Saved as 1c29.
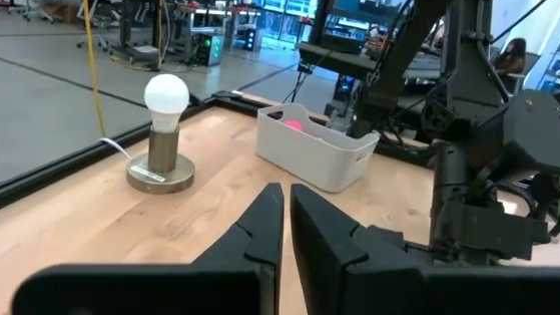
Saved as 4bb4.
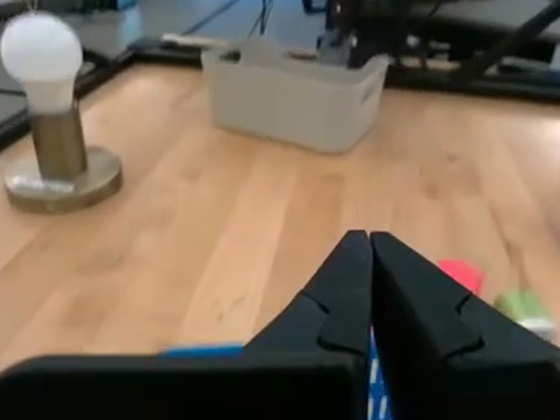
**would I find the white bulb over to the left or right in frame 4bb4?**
left

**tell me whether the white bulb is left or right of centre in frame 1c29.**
left

